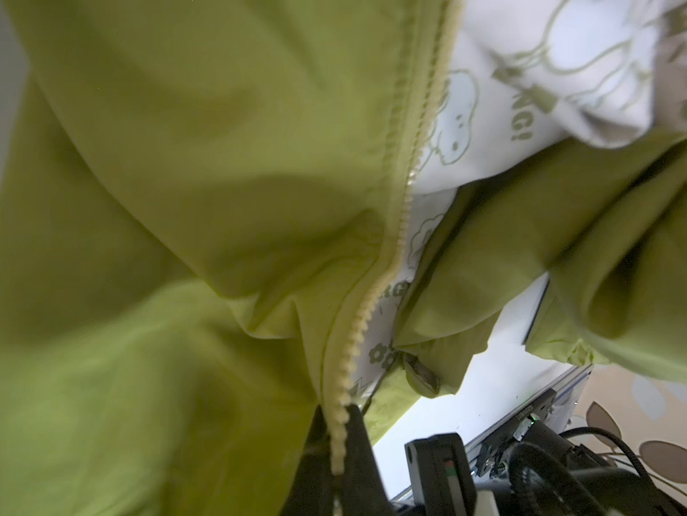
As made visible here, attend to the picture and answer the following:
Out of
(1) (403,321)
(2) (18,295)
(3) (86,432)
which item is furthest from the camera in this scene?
(1) (403,321)

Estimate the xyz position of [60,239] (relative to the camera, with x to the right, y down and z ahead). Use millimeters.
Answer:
(-89, -6, 88)

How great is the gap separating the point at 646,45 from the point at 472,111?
0.043 metres

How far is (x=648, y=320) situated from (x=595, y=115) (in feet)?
0.203

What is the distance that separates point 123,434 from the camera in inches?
4.74

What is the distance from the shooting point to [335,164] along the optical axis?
0.295 ft

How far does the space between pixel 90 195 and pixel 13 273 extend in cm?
3.1

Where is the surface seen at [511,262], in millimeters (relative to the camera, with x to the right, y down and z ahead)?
(81, 2, 141)

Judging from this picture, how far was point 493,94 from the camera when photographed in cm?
10.0

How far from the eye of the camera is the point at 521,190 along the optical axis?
13.5 cm

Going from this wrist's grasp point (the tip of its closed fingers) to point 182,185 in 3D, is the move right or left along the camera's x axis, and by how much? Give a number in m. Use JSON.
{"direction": "left", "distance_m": 0.047}

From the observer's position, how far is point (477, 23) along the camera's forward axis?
69 mm

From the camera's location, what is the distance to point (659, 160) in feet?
0.326

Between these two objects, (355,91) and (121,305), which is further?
(121,305)

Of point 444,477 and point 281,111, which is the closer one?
point 281,111

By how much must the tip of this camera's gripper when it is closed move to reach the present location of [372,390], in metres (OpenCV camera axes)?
(0.025, 0.048, 0.137)

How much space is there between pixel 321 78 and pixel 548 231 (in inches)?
4.44

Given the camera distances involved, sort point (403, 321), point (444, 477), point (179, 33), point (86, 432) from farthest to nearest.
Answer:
point (403, 321)
point (444, 477)
point (86, 432)
point (179, 33)

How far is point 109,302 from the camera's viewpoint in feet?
0.328

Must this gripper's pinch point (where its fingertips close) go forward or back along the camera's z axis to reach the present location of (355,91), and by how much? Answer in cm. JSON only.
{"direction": "back", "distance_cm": 2.0}

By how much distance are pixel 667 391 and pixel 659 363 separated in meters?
0.719

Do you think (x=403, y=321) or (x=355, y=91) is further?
(x=403, y=321)

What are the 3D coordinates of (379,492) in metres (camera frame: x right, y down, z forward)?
(0.008, 0.050, 0.065)

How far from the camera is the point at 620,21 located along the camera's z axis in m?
0.072

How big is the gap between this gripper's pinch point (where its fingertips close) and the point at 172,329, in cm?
7.8

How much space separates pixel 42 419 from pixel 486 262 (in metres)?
0.195

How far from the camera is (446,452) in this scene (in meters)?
0.161
